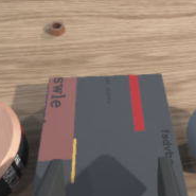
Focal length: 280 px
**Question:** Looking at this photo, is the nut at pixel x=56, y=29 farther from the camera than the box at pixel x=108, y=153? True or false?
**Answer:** True

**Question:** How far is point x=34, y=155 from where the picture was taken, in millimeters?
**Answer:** I'd estimate 239 mm.

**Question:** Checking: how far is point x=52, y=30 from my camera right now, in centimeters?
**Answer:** It's about 31.9 cm away.

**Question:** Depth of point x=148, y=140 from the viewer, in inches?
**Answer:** About 7.9 in from the camera.

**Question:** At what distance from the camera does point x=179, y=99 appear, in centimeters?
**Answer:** 26.3 cm or so.

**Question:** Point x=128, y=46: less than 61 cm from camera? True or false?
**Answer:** True

